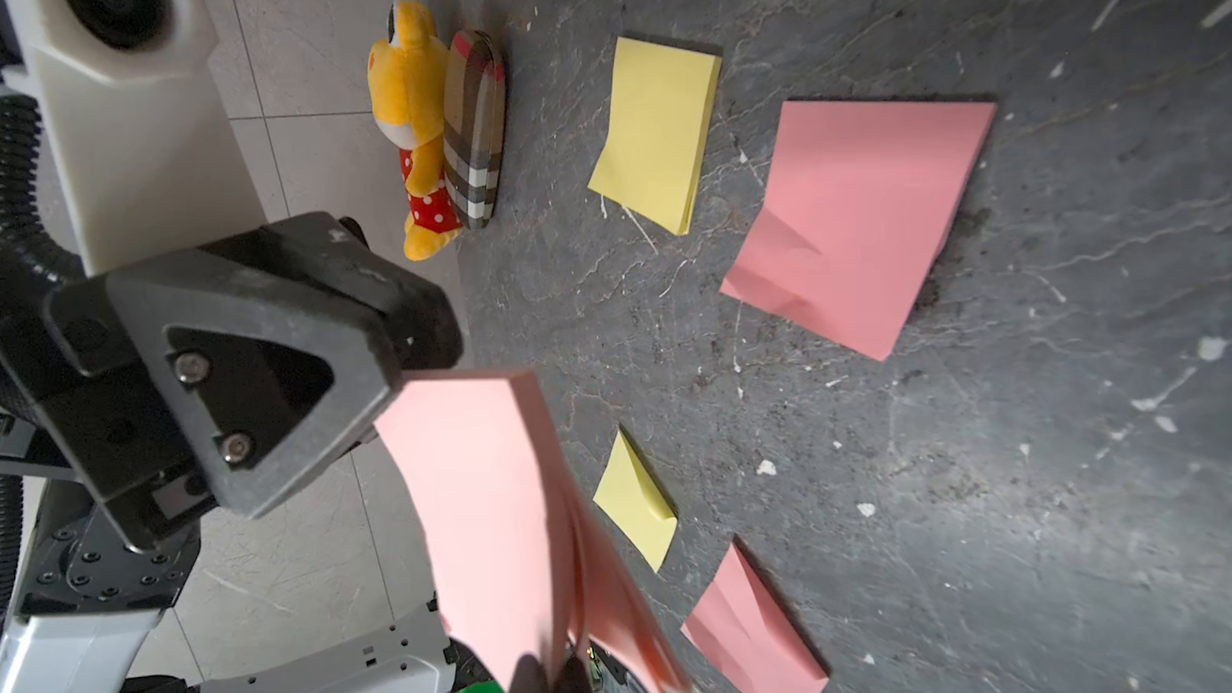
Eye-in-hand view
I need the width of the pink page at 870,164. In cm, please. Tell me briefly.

For the pink page at 870,164, the width is 7 cm.

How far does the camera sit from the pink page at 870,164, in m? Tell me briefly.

From the lens, the pink page at 870,164 is about 0.18 m away.

